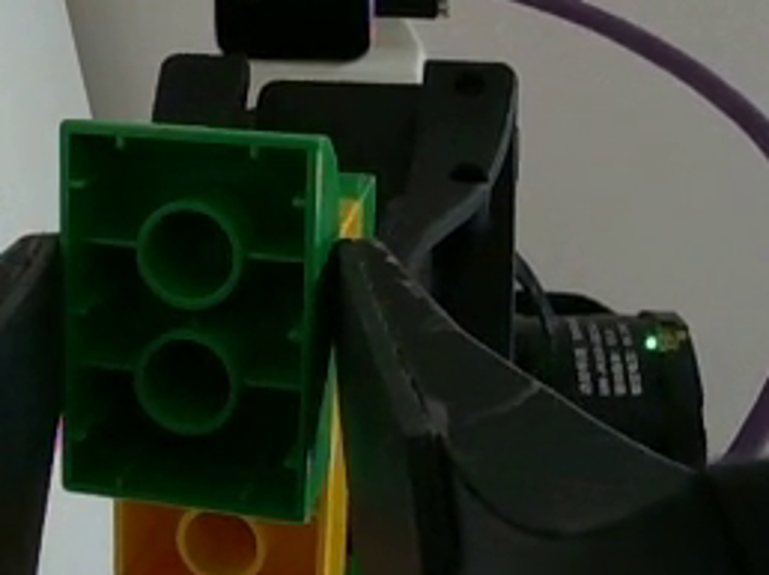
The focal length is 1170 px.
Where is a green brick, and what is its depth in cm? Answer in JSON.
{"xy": [201, 230], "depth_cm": 14.2}
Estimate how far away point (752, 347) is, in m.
0.735
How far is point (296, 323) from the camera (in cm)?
13.7
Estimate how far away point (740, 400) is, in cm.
73.4
